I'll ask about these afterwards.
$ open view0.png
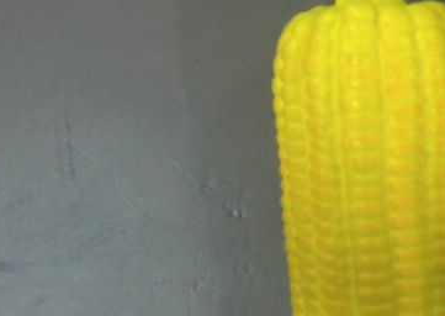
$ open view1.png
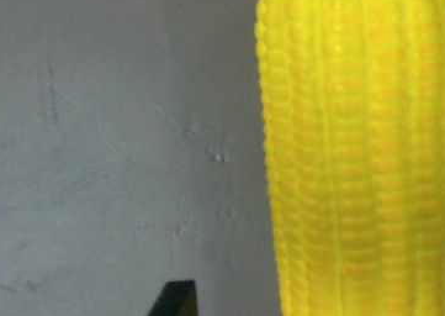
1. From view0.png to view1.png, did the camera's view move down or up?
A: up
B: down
B
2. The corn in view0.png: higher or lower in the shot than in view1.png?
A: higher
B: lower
B
